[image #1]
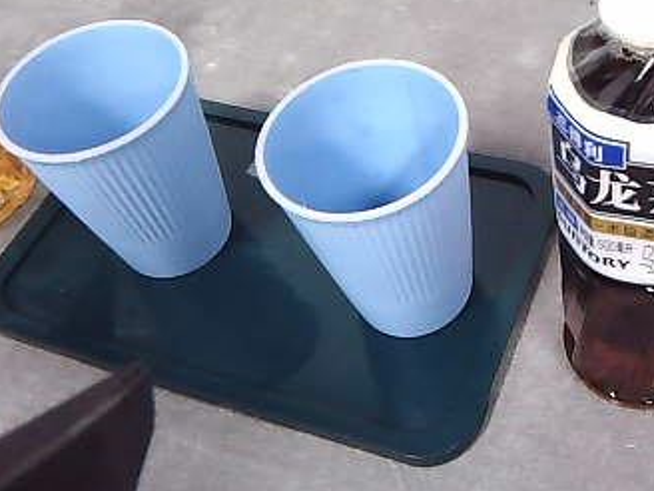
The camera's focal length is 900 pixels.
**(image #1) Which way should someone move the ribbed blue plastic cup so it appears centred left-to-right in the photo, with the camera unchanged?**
right

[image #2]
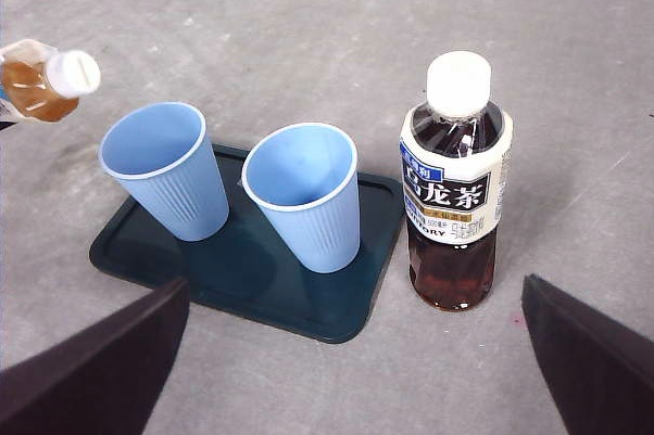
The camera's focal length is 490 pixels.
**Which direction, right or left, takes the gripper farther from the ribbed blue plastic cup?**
right

